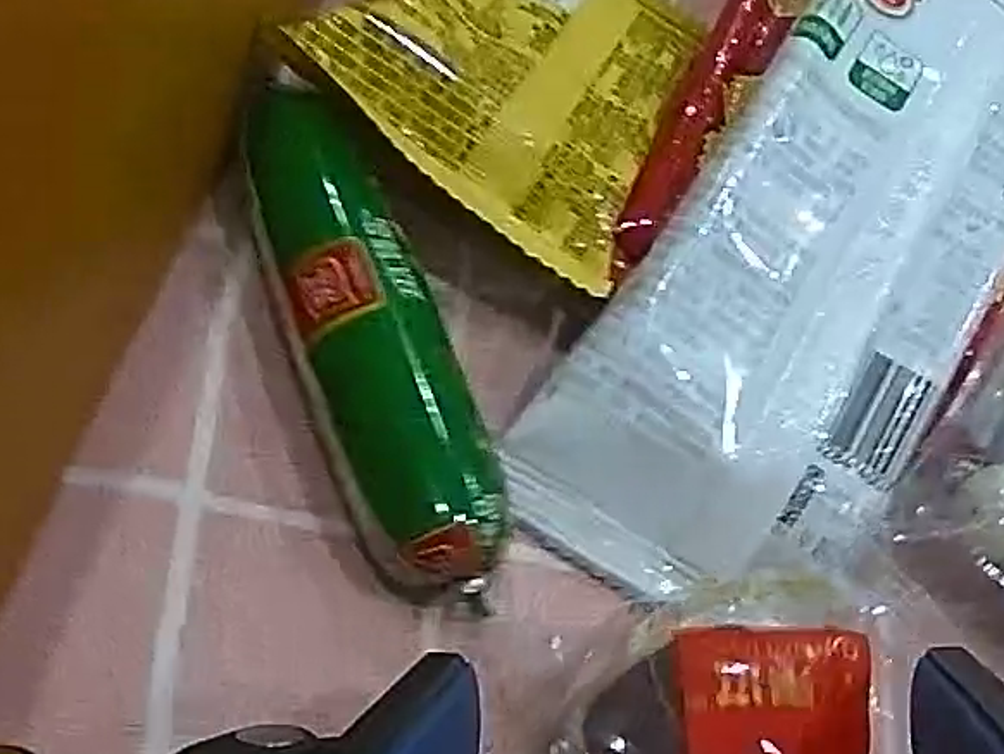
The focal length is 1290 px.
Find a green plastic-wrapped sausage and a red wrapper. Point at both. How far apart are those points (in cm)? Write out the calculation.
Green plastic-wrapped sausage: at (366, 339), depth: about 18.4 cm
Red wrapper: at (723, 62), depth: about 23.3 cm
Offset across the image: about 7.5 cm
Depth offset = 23.3 - 18.4 = 4.9 cm
Distance = sqrt(offset across the image^2 + depth offset^2) = sqrt(7.5^2 + 4.9^2) = 9.0 cm
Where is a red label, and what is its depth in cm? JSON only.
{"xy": [747, 728], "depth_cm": 13.9}
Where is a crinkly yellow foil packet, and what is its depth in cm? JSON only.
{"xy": [495, 62], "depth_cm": 21.3}
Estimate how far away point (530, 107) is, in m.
0.21
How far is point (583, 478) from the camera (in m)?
0.20
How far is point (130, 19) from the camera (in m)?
0.13
